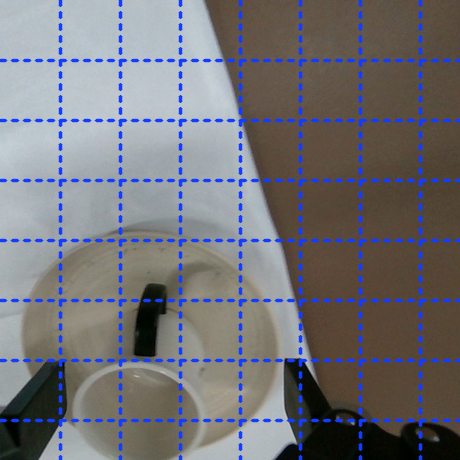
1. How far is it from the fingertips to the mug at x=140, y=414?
~200mm.
